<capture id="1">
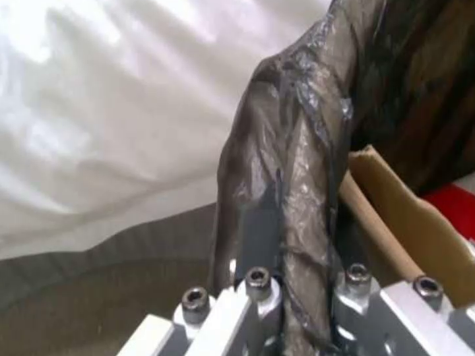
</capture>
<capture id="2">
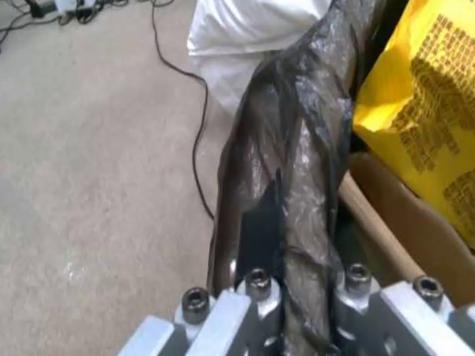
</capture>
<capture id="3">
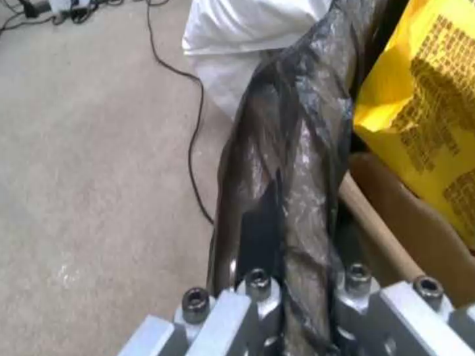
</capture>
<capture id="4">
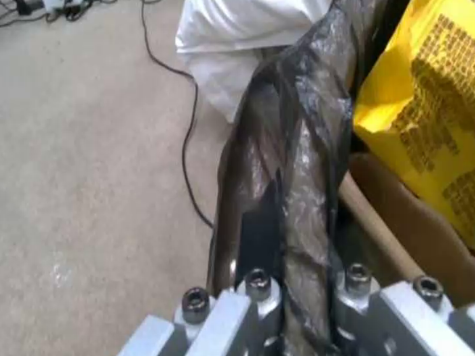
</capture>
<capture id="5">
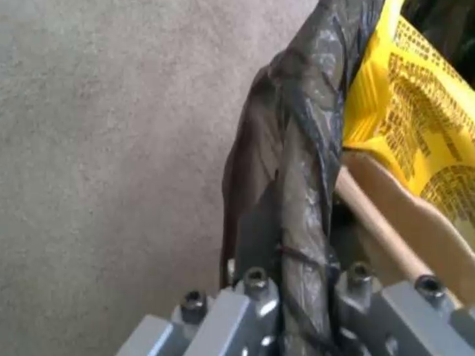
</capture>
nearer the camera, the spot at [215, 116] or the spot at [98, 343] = spot at [98, 343]
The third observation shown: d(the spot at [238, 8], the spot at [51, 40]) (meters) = 1.07
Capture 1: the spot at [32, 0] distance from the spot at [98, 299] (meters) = 0.49
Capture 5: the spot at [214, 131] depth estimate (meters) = 0.47
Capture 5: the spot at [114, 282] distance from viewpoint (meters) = 0.39
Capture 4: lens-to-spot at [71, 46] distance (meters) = 1.31
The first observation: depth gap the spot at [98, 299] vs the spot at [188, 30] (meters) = 0.38
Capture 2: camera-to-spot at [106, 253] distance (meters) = 0.71
